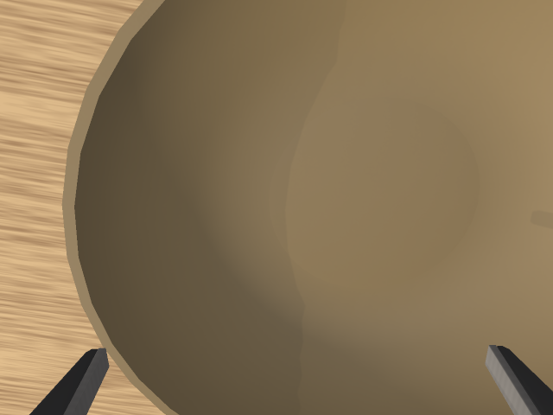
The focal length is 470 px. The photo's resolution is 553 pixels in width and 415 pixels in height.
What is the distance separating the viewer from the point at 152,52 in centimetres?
11.0

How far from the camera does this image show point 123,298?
0.14 metres

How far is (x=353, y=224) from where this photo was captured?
6.34 inches

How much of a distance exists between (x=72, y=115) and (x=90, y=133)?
0.153 ft

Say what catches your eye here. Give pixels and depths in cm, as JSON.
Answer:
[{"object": "bowl", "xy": [318, 203], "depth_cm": 15.8}]

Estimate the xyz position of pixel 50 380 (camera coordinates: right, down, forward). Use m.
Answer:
(-0.094, 0.072, 0.197)

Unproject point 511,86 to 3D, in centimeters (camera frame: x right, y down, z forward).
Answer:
(6.9, -3.5, 13.8)

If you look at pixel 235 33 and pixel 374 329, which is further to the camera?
pixel 374 329

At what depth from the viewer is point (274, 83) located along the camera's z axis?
138 millimetres

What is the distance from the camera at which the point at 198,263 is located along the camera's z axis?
0.518ft

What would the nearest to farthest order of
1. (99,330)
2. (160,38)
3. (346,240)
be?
(160,38), (99,330), (346,240)

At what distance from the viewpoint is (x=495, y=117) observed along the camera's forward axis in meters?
0.14

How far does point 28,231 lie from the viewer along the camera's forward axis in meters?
0.17

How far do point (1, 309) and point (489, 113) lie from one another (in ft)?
0.62

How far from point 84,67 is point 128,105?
0.04m

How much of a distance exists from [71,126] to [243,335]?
0.09 metres

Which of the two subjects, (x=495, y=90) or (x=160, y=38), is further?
(x=495, y=90)

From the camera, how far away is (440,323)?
0.17m
